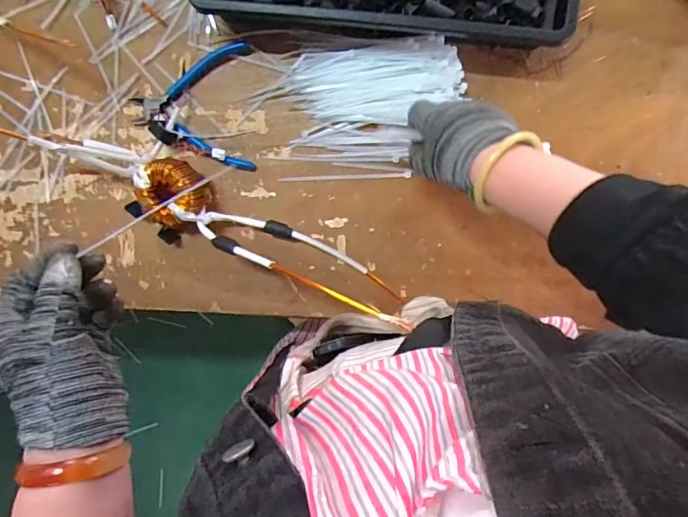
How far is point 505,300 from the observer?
0.51 metres

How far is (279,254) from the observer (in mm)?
527

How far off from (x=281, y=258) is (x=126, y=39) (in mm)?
305

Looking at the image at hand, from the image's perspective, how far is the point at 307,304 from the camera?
530 millimetres

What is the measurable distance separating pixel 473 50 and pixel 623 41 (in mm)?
155

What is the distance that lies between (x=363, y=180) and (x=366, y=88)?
0.10 metres

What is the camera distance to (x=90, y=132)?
1.741ft

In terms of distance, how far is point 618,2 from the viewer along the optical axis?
0.47 m

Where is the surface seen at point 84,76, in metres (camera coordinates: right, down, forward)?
(-0.298, -0.208, 0.527)

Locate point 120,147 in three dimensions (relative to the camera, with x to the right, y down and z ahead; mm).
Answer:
(-256, -127, 527)

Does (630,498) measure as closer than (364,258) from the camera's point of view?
Yes

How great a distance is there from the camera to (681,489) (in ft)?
0.42

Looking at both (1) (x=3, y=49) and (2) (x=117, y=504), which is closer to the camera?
(2) (x=117, y=504)

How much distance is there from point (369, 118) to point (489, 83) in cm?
13.2

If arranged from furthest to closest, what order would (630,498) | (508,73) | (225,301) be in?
(225,301) > (508,73) > (630,498)

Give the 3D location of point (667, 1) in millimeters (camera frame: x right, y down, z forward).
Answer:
(329, -261, 467)

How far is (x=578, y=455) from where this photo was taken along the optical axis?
0.15m

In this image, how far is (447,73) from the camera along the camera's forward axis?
0.47 m

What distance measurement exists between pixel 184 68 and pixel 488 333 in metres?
0.44

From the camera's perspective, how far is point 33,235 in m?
0.55

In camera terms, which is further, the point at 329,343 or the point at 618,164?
the point at 618,164

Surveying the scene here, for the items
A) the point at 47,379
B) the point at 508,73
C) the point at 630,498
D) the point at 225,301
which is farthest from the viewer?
the point at 225,301

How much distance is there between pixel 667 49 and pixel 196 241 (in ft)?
1.79
